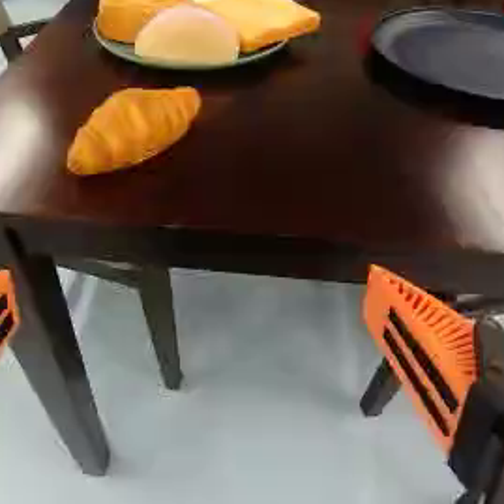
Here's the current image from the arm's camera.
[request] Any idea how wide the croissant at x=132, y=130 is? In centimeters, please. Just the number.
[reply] 6.5
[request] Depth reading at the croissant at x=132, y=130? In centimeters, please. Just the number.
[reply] 36.2
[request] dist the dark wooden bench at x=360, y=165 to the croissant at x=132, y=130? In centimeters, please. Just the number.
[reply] 19.4
